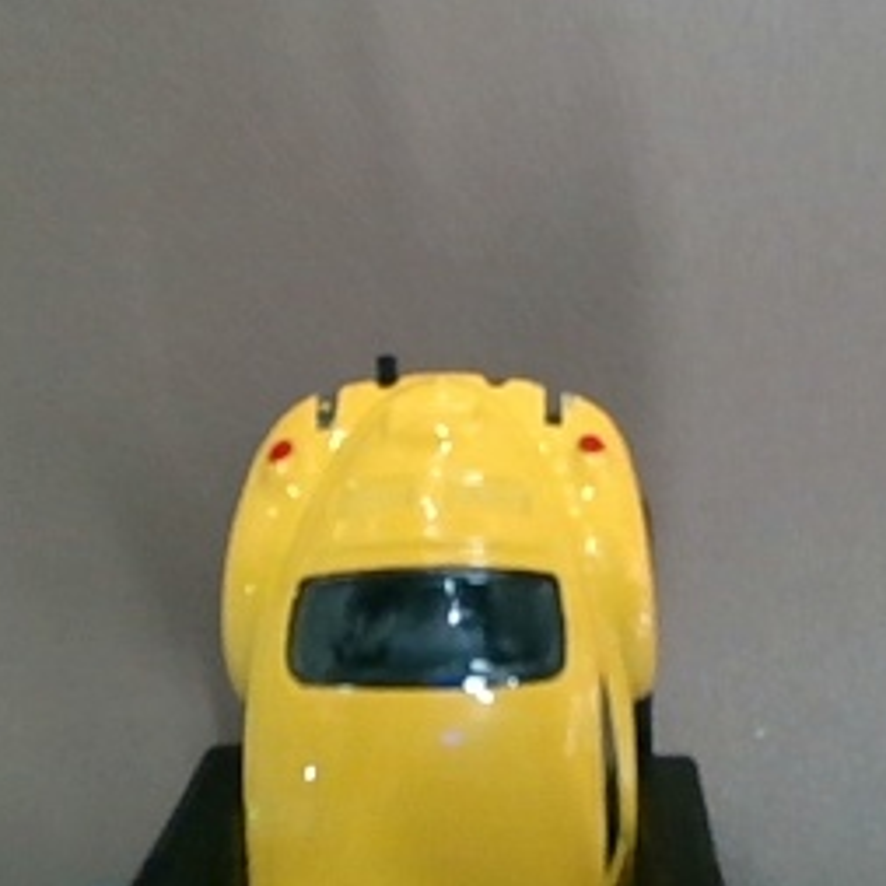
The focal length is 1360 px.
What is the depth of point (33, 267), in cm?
17.6
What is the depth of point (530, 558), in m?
0.130
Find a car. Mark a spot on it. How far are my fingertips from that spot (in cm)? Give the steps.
Where the fingertips would meet: at (458, 831), depth ≈ 16.4 cm
Car: at (443, 579), depth ≈ 12.9 cm
Ahead = object depth − fingertip depth = 12.9 − 16.4 = -3.5 cm
Right of the fingertips ≈ 0.1 cm
Down from the fingertips ≈ -3.7 cm
Total distance = √(ahead² + right² + down²) = √((-3.5)² + 0.1² + (-3.7)²) = 5.1 cm
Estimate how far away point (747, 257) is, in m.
0.178
